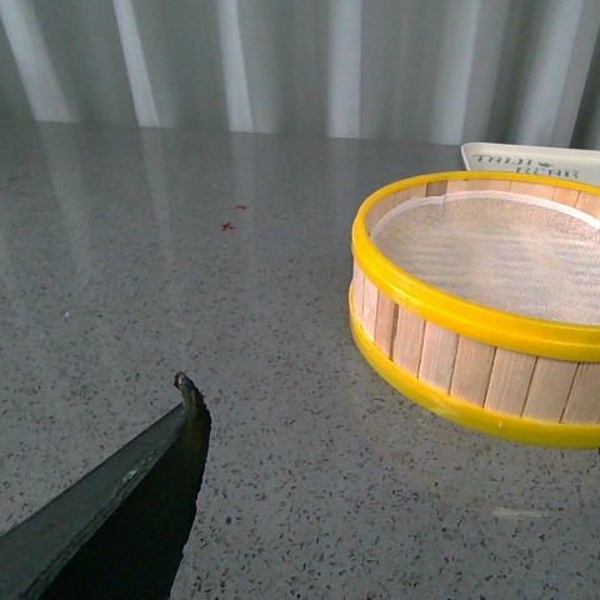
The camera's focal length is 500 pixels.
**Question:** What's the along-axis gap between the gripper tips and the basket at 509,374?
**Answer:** Approximately 10.0 cm

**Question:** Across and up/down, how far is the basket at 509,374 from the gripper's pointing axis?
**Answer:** Right 5.4 cm / down 6.8 cm

